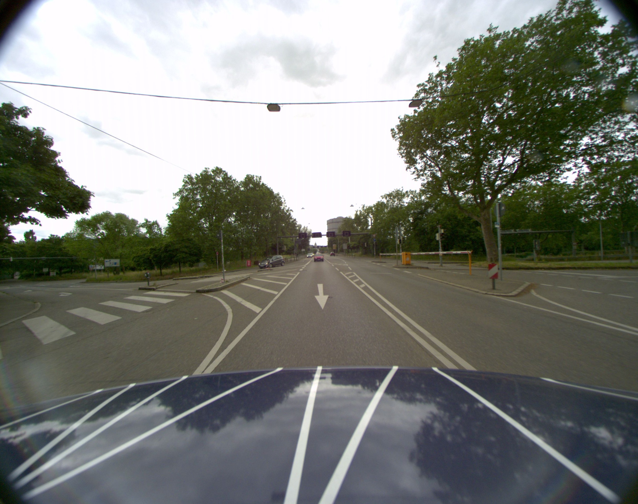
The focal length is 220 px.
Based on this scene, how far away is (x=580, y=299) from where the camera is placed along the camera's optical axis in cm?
664

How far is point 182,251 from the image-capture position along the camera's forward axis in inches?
1148

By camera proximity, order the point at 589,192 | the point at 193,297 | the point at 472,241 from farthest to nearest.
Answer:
the point at 589,192 → the point at 472,241 → the point at 193,297

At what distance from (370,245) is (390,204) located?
11.7m

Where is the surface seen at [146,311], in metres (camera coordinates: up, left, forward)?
(-1.95, 5.90, 7.59)

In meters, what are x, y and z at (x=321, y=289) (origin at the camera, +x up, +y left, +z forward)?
(-1.57, -0.06, 10.17)

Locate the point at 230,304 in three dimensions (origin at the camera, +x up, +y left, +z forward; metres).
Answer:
(-1.75, 3.13, 7.79)

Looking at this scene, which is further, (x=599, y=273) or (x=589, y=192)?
(x=589, y=192)

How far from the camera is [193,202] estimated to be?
37.4 metres

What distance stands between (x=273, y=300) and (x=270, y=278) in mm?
7586

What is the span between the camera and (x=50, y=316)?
320 inches

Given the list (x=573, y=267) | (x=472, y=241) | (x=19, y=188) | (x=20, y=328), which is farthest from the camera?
(x=472, y=241)

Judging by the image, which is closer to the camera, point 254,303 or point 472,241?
point 254,303

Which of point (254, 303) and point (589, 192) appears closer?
point (254, 303)

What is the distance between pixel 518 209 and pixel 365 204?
1300 inches

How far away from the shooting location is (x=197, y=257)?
30705mm

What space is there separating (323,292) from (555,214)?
52.4 m

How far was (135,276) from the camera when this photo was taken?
36.6m

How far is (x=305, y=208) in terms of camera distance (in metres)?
28.4

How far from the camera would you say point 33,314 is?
871 cm

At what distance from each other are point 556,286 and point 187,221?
38077 mm

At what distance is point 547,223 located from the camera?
40.7 m

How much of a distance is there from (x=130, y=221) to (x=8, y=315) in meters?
49.8
